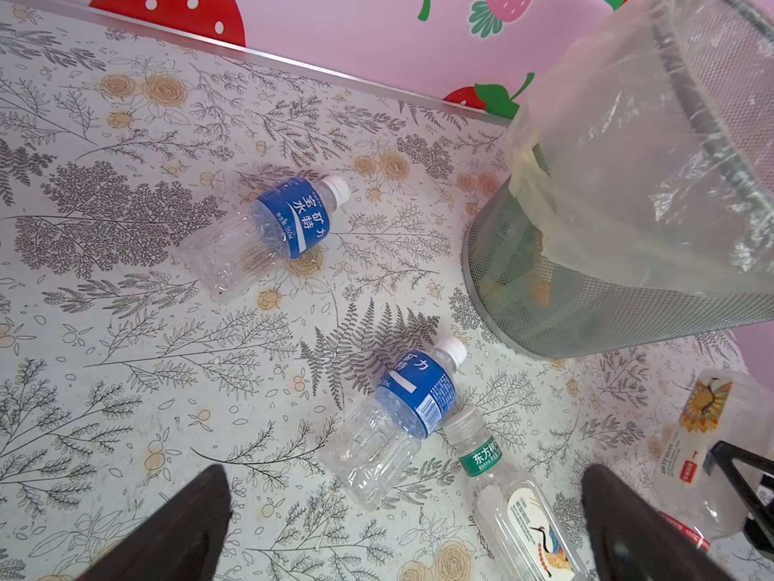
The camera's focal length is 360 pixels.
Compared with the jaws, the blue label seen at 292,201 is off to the left.
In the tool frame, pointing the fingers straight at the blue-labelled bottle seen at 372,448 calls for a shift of 3.1 cm left and 19.0 cm down.
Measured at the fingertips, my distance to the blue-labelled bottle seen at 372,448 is 25.7 cm.
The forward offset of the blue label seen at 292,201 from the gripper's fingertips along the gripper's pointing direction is 26.4 cm.
